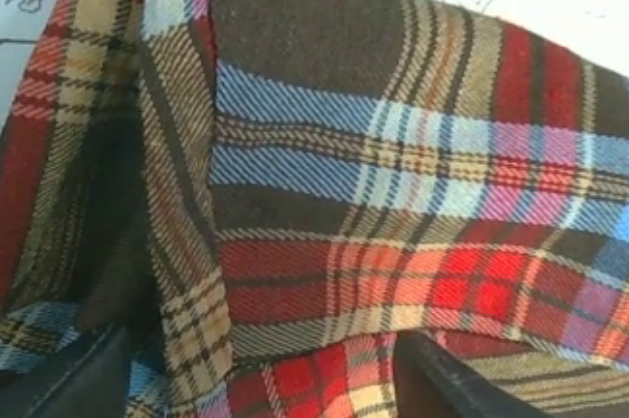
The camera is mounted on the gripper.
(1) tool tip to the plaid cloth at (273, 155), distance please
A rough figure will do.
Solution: 4 cm.
